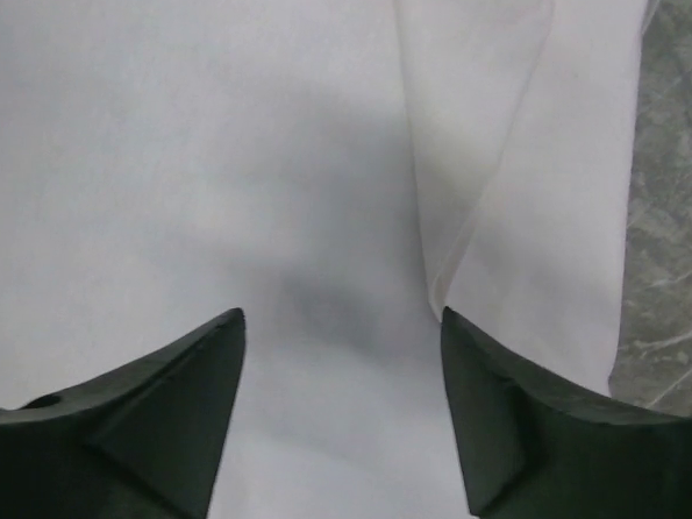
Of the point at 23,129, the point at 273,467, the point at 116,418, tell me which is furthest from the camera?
the point at 273,467

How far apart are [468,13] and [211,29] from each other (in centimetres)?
9.0

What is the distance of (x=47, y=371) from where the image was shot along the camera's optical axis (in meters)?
0.18

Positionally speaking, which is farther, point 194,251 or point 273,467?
point 273,467

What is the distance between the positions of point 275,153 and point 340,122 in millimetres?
26

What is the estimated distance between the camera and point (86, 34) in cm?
14.7

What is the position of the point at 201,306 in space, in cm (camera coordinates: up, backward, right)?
(-1.9, -18.1, -5.7)

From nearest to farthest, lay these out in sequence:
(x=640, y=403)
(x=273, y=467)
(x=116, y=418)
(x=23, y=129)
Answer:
(x=116, y=418) → (x=23, y=129) → (x=273, y=467) → (x=640, y=403)

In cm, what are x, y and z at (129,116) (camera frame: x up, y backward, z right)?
(4.8, -15.6, -7.3)

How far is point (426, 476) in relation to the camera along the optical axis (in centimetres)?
22.8

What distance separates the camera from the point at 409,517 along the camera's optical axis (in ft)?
0.77

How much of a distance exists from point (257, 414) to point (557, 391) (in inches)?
5.87

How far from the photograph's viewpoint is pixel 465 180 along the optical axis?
183 millimetres

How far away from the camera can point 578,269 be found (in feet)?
0.67

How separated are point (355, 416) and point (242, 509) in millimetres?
71

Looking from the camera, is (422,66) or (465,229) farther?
(465,229)

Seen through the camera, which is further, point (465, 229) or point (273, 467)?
point (273, 467)

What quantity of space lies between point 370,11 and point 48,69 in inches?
4.23

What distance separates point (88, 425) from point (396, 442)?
17.7 centimetres

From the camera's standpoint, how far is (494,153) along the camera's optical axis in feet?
0.59

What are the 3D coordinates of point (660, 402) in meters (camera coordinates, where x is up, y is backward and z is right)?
(-0.077, -0.240, 0.170)

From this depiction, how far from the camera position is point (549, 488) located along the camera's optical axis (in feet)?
0.21

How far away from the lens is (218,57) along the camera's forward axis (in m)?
0.15
